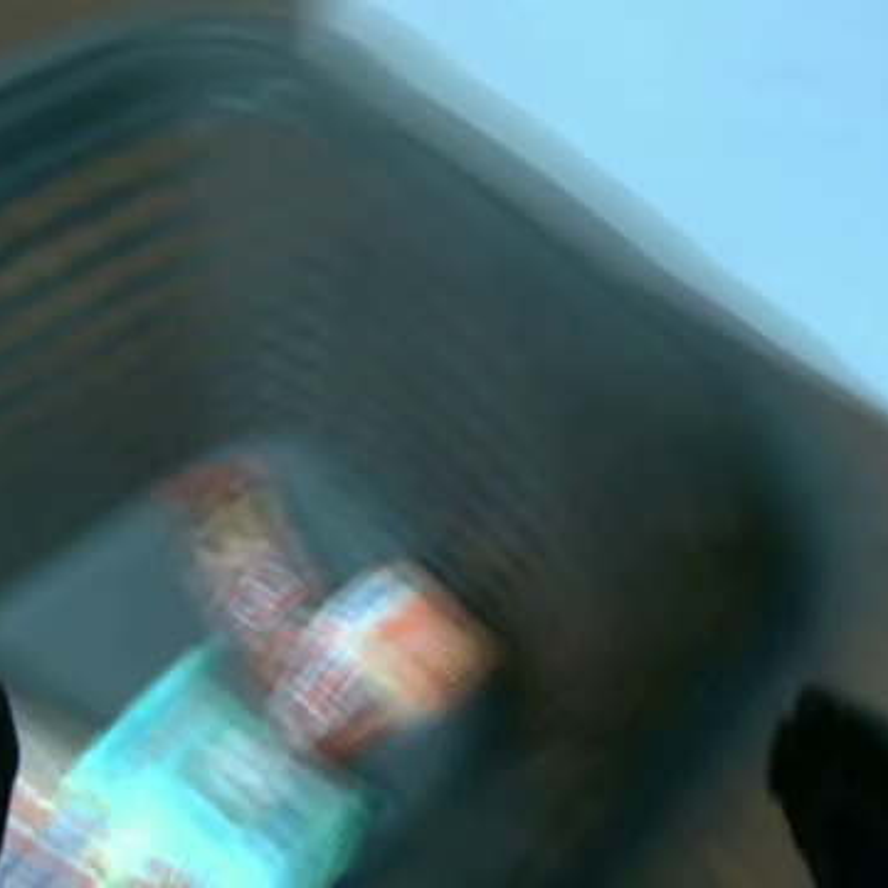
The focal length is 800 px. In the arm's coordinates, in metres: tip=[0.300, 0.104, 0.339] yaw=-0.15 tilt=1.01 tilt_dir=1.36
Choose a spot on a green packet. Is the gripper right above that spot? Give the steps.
Green packet: at (208, 812)
Going straight down, the gripper lands at: (317, 882)
Error right in the image ≈ -0.050 m
Error up in the image ≈ 0.025 m
Image right, in the arm's axes = (cos(yaw), sin(yaw)) = (cos(-0.15), sin(-0.15)) = (0.989, -0.149)
Image up, in the arm's axes = (-sin(yaw), cos(yaw)) = (0.149, 0.989)
Move = error right × image right + error up × image up = -0.050 × (0.989, -0.149) + 0.025 × (0.149, 0.989) = (-0.046, 0.032) m
New position = tip + move = (0.300, 0.104) + (-0.046, 0.032) = (0.254, 0.136) m
Distance to move = √((-0.046)² + 0.032²) = 0.056 m
Lined up (within 0.02 m)? 0.056 ≥ 0.02, so no
